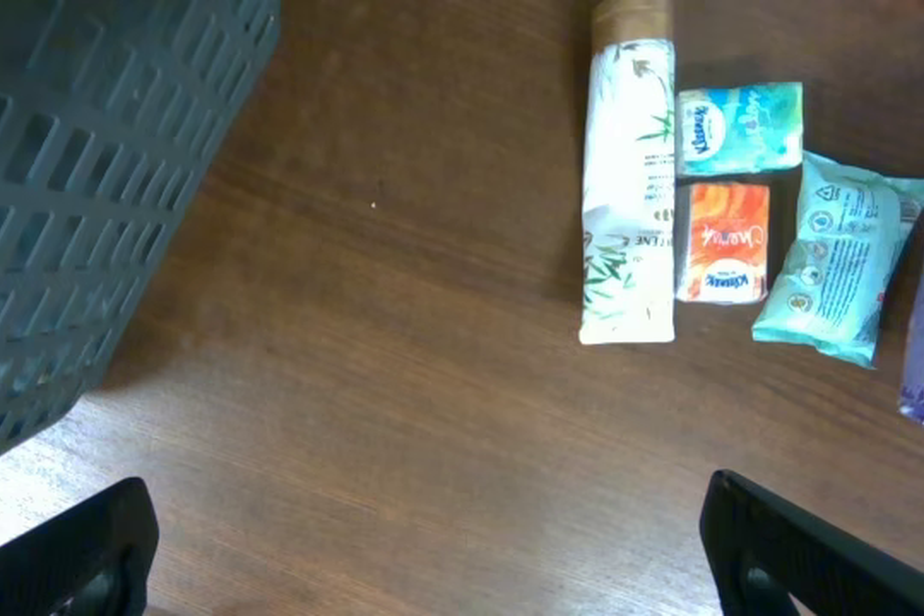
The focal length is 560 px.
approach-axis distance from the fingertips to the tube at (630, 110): 277 mm
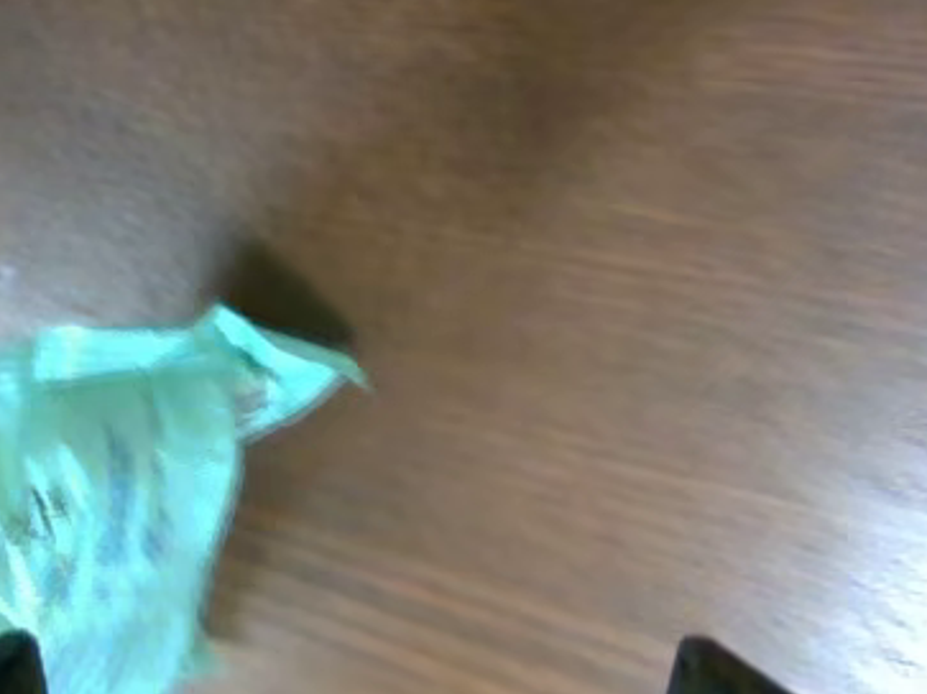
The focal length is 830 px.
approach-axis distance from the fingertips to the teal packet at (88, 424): 62 mm
